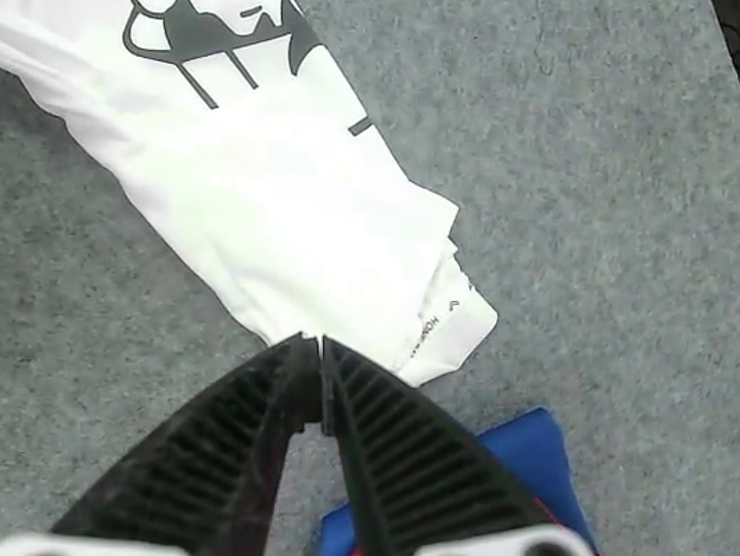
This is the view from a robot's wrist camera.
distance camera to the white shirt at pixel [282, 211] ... 285 millimetres
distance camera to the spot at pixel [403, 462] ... 97 millimetres
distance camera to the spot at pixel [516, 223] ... 327 millimetres
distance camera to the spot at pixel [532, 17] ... 323 millimetres
